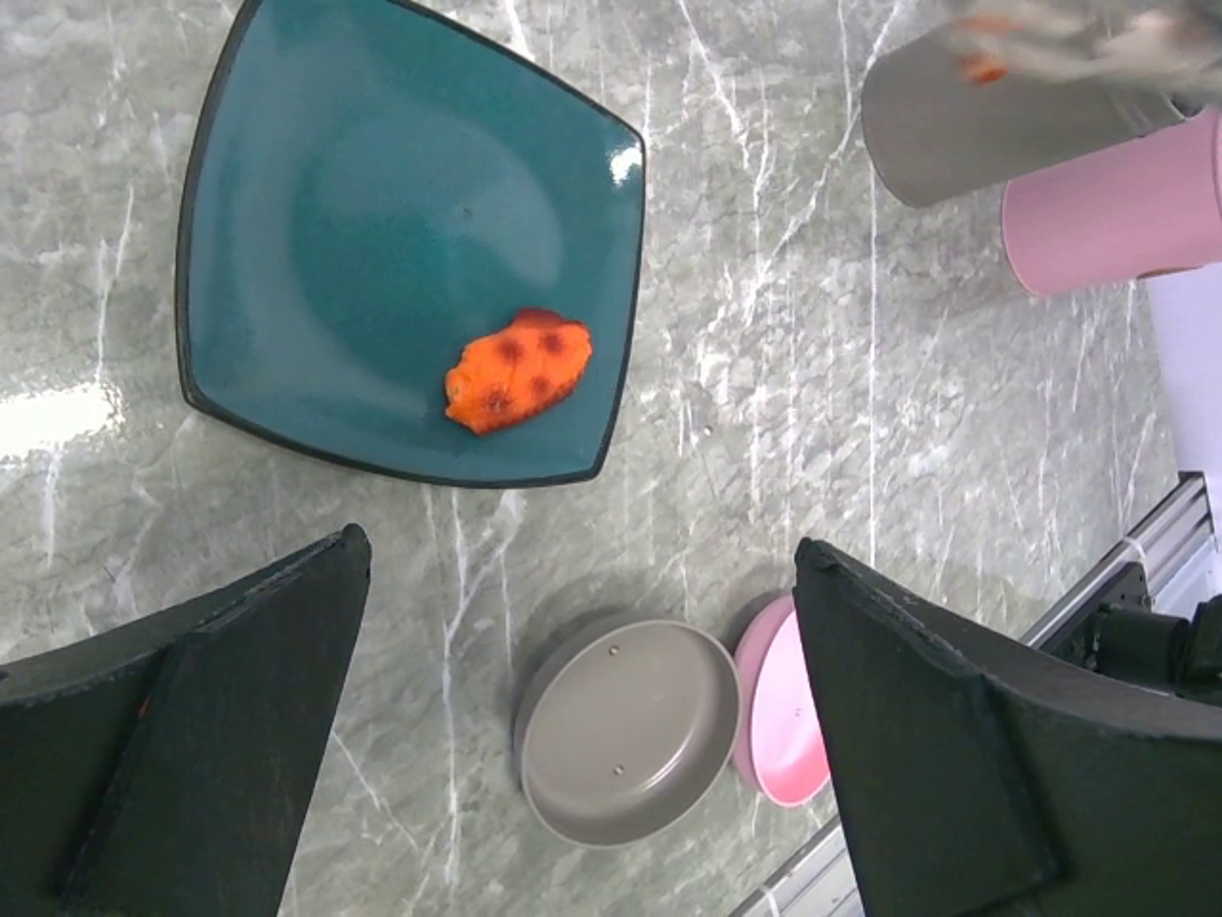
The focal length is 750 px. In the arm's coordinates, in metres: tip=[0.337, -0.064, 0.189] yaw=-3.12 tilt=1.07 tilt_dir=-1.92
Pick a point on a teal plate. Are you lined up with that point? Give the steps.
Teal plate: at (287, 230)
Where the gripper would land, going straight down: (349, 532)
Gap right in the picture ≈ -0.032 m
Gap up in the picture ≈ 0.110 m
Picture right, in the arm's axes = (cos(yaw), sin(yaw)) = (cos(-3.12), sin(-3.12)) = (-1.000, -0.022)
Picture up, in the arm's axes = (-sin(yaw), cos(yaw)) = (0.022, -1.000)
Move = gap right * picture right + gap up * picture up = -0.032 * (-1.000, -0.022) + 0.110 * (0.022, -1.000) = (0.034, -0.109) m
New position = tip + move = (0.337, -0.064) + (0.034, -0.109) = (0.371, -0.173) m
Length of the move = sqrt(0.034^2 + (-0.109)^2) = 0.114 m
Lined up (within 0.02 m)? 0.114 >= 0.02, so no
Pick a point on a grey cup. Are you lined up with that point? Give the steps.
Grey cup: at (974, 125)
Where the gripper would land, going straight down: (349, 532)
Gap right in the picture ≈ 0.327 m
Gap up in the picture ≈ 0.238 m
Picture right, in the arm's axes = (cos(yaw), sin(yaw)) = (cos(-3.12), sin(-3.12)) = (-1.000, -0.022)
Picture up, in the arm's axes = (-sin(yaw), cos(yaw)) = (0.022, -1.000)
Move = gap right * picture right + gap up * picture up = 0.327 * (-1.000, -0.022) + 0.238 * (0.022, -1.000) = (-0.322, -0.245) m
New position = tip + move = (0.337, -0.064) + (-0.322, -0.245) = (0.015, -0.309) m
Length of the move = sqrt((-0.322)^2 + (-0.245)^2) = 0.405 m
Lined up (within 0.02 m)? 0.405 >= 0.02, so no
